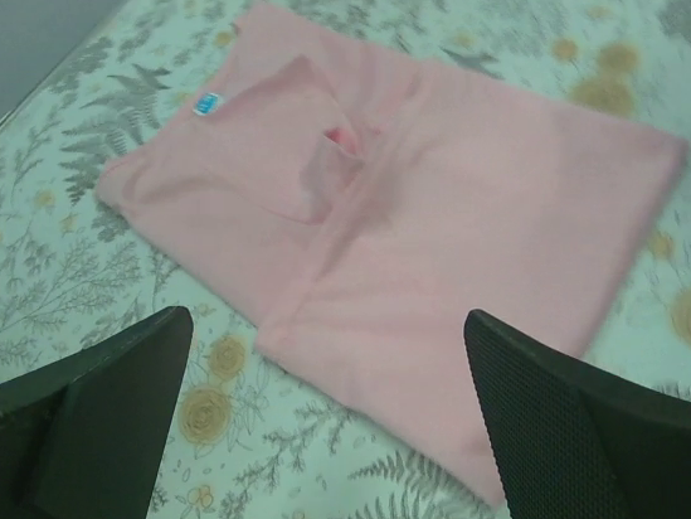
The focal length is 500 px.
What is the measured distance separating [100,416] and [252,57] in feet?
1.390

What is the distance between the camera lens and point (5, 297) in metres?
0.405

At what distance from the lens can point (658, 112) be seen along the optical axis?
1.177 feet

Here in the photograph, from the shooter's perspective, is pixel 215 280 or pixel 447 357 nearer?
pixel 447 357

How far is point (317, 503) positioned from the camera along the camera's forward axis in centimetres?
30.3

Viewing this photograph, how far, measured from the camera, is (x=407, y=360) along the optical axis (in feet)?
1.069

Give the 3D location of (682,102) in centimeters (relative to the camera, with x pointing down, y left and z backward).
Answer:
(-11.2, -24.2, -35.8)

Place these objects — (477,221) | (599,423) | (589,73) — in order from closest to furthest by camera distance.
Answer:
1. (599,423)
2. (477,221)
3. (589,73)

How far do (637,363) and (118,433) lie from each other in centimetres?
30.1

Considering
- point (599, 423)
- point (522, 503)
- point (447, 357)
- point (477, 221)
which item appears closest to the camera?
point (599, 423)

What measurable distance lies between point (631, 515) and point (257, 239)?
0.334 meters

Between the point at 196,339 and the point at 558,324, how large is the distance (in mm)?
249

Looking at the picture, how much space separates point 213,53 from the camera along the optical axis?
465 millimetres

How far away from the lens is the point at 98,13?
0.530 metres

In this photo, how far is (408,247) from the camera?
0.355m

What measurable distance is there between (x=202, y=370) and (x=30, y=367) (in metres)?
0.147

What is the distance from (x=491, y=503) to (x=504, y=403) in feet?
0.679

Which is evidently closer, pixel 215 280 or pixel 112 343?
pixel 112 343

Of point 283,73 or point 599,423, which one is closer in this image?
point 599,423

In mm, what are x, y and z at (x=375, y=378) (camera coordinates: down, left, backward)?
(78, -20, -325)

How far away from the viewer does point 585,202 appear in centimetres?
34.4

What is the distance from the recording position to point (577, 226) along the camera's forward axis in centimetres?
33.9

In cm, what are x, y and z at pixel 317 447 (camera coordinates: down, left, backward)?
(12.1, 1.8, -31.6)
